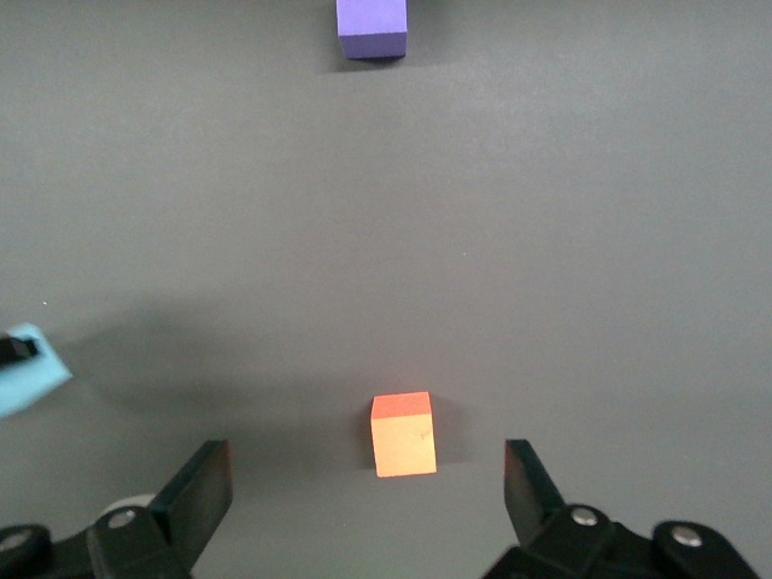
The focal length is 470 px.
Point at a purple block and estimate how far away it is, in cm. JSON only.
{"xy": [372, 27], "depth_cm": 41.1}
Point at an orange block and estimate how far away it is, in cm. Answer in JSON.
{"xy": [402, 433], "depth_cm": 46.5}
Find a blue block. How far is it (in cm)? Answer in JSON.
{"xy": [28, 373], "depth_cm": 42.8}
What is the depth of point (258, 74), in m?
0.47
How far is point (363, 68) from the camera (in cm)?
46.9
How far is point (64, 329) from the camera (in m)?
0.52
